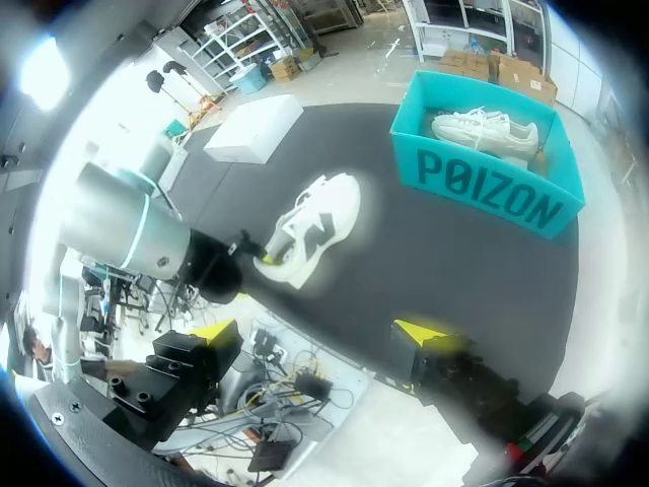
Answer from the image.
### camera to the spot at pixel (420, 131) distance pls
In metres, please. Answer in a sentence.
The z-distance from the camera to the spot at pixel (420, 131) is 0.460 metres.

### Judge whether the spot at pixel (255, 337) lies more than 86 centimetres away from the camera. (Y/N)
Y

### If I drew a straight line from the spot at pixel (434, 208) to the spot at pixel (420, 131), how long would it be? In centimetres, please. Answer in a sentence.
Measured point to point, the spot at pixel (434, 208) and the spot at pixel (420, 131) are 23.1 centimetres apart.

